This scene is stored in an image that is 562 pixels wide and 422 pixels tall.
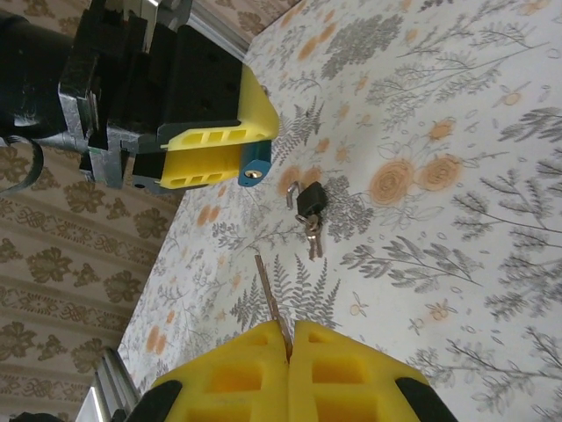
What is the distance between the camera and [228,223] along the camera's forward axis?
18.81 inches

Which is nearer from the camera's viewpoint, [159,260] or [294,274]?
[294,274]

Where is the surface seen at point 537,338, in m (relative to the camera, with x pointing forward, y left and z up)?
(0.163, -0.122, -0.062)

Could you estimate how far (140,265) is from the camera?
28.40 inches

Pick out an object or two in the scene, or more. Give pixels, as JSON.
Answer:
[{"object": "thin key", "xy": [270, 294]}]

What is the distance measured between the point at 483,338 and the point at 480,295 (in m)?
0.02

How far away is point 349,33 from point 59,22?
560 mm

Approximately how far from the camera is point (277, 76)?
1.851 feet

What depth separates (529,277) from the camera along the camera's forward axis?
17.6 cm

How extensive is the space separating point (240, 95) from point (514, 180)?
16.6cm

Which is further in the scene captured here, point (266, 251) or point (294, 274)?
point (266, 251)

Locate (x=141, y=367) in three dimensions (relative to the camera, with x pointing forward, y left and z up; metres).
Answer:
(0.507, 0.211, -0.234)

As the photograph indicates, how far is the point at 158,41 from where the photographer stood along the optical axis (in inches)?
6.43

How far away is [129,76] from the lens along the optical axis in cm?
15.2

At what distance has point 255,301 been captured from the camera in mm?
353

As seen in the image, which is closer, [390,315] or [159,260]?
[390,315]

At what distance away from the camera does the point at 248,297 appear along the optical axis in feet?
1.20

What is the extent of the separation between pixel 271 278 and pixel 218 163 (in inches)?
6.58
